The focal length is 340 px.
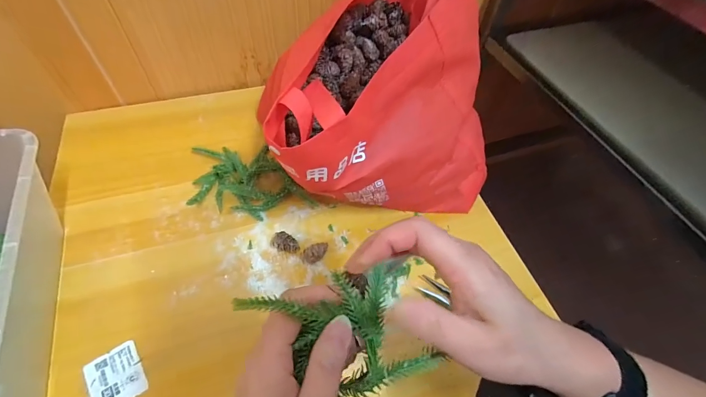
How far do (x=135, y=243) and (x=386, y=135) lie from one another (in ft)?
1.16

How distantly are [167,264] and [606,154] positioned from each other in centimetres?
67.2

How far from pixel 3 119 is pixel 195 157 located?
0.33m

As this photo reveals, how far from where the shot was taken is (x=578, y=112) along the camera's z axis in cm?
58.9

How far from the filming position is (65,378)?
0.35 m

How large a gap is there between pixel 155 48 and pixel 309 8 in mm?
260

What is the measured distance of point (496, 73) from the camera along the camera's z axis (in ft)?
2.48

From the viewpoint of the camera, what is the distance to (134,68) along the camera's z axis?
1.839 feet

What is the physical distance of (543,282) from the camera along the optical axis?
79.7 cm

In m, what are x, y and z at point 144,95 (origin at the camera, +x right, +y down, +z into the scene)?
(-0.369, -0.182, 0.603)

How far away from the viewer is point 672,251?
49.8cm

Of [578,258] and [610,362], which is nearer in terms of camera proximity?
[610,362]

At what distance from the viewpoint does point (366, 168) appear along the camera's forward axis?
1.279ft

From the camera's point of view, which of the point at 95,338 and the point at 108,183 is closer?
the point at 95,338

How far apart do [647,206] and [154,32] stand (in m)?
0.80

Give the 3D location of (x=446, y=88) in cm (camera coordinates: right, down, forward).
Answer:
(11.6, -13.6, 42.1)

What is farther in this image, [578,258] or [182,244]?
[578,258]

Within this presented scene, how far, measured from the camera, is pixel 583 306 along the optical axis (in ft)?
2.32

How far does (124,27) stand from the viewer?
50.9 cm

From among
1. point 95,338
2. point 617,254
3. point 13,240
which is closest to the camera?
point 13,240

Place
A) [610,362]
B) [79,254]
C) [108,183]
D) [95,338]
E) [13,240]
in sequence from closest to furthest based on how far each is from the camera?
[610,362]
[13,240]
[95,338]
[79,254]
[108,183]

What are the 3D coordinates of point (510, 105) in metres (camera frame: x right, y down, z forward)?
(0.342, -0.202, 0.738)

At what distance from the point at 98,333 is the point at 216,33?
18.42 inches
